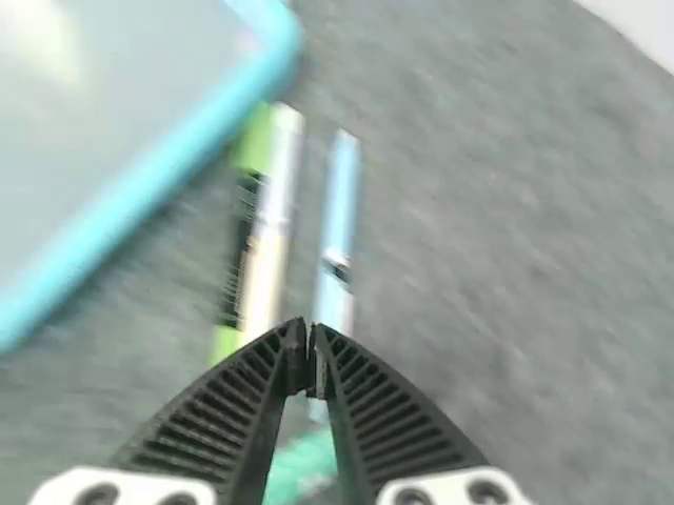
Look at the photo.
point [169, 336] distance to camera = 20.5 cm
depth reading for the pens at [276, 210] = 22.9 cm
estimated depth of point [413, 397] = 9.8 cm
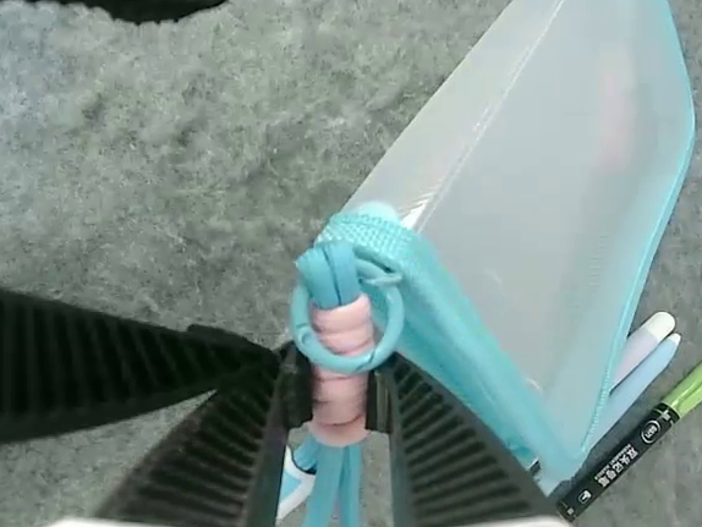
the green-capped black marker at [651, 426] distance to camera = 27.1 cm
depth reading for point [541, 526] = 7.7 cm
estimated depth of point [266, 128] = 26.4 cm
